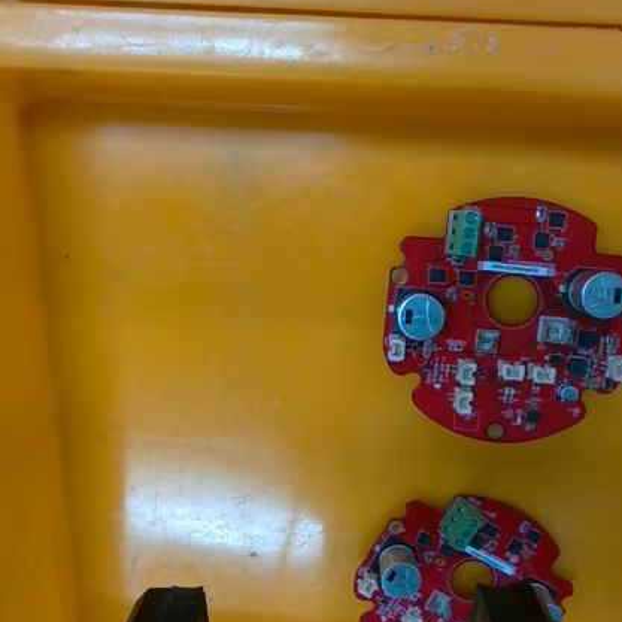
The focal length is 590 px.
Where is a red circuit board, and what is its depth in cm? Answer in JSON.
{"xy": [528, 240], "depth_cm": 21.3}
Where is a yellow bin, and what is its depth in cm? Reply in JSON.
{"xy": [205, 203], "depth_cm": 21.9}
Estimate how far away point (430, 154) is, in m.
0.21
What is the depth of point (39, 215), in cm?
22.4
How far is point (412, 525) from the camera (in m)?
0.25
